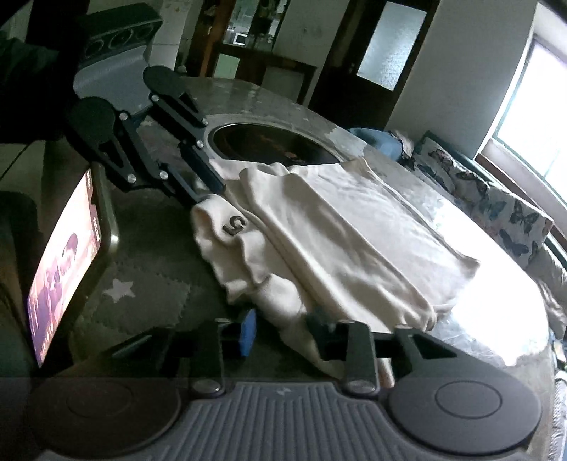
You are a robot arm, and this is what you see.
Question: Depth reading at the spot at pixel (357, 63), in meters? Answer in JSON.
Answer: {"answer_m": 2.16}

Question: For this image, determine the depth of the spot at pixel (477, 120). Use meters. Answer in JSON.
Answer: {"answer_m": 1.41}

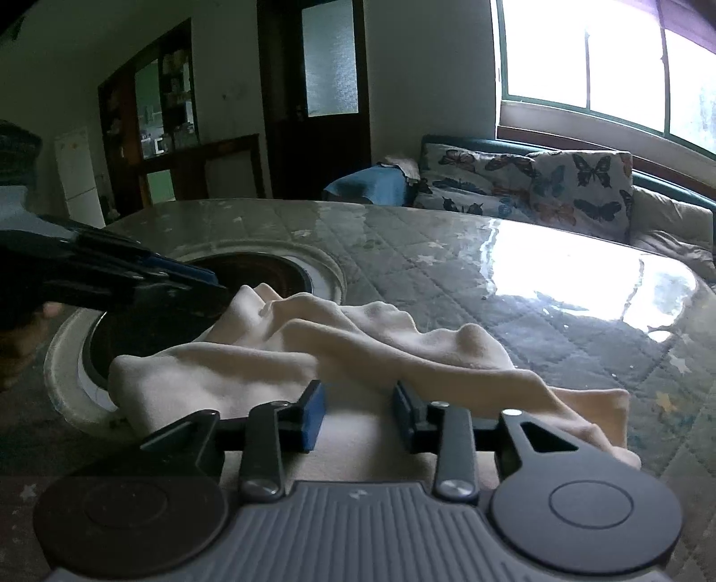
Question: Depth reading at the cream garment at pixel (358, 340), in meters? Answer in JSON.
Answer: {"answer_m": 0.17}

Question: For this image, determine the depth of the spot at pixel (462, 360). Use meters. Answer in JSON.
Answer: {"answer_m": 0.17}

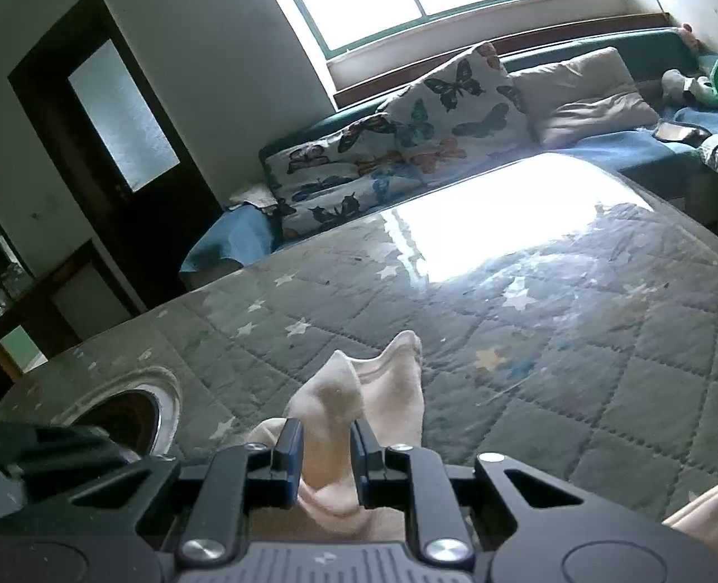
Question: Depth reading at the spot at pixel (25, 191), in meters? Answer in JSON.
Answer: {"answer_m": 2.07}

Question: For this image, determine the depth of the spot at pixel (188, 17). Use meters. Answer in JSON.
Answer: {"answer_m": 1.60}

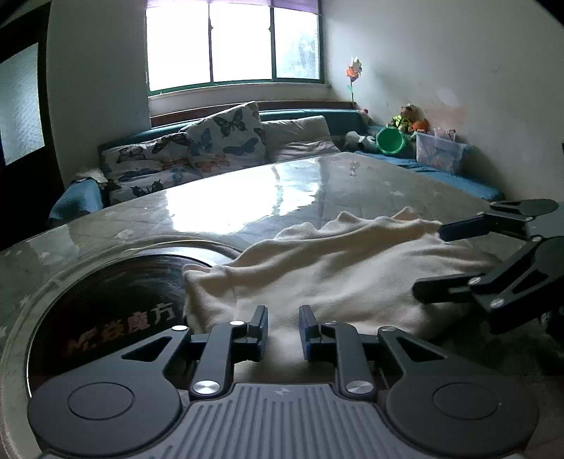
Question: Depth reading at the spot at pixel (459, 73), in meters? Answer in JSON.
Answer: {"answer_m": 1.36}

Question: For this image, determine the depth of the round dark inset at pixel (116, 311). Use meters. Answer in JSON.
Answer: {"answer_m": 0.21}

